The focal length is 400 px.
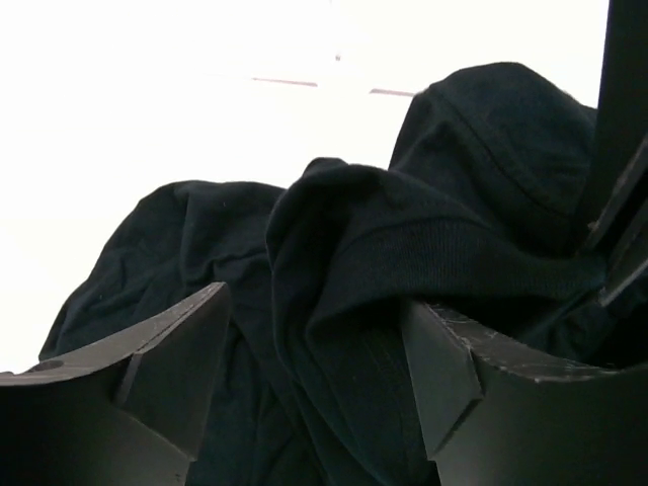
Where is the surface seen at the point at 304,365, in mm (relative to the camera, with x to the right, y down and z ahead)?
(-9, 47, 161)

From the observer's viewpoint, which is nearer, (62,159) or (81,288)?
(81,288)

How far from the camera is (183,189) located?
0.306 meters

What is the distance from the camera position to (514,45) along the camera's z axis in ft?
1.101

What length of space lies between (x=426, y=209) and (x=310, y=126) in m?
0.248

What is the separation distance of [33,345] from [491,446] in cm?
37.6

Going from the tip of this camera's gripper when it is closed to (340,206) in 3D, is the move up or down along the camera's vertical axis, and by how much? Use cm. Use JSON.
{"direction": "up", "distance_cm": 3.2}

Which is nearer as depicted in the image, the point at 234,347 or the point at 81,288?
the point at 234,347

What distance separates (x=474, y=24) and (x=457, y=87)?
25.4cm

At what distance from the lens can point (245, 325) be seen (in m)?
0.260

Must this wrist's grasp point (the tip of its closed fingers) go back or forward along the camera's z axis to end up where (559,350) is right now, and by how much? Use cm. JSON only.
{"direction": "forward", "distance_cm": 6.3}

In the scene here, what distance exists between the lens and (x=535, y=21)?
34.0 cm

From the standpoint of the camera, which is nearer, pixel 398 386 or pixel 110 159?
pixel 398 386

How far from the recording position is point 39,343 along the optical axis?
32.4 centimetres

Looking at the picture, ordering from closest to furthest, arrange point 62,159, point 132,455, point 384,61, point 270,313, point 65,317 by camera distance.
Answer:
point 132,455
point 270,313
point 65,317
point 384,61
point 62,159

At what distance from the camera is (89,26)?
1.335ft

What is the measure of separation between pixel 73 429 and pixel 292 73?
356 mm

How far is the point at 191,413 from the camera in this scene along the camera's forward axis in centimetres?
10.8

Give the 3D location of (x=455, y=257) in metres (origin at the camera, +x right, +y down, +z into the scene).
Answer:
(0.037, 0.003, 0.115)

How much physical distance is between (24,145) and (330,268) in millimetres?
406

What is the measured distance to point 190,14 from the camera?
435 millimetres

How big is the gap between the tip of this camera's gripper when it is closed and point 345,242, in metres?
0.023

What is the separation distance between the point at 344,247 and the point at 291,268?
2.7 cm

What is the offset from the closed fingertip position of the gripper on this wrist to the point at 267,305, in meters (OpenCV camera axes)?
(-0.033, 0.021, 0.111)

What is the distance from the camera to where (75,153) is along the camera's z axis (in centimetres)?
39.5

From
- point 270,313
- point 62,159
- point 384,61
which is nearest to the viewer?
point 270,313

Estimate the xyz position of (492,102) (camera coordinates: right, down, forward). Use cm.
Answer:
(6.1, -5.4, 14.5)
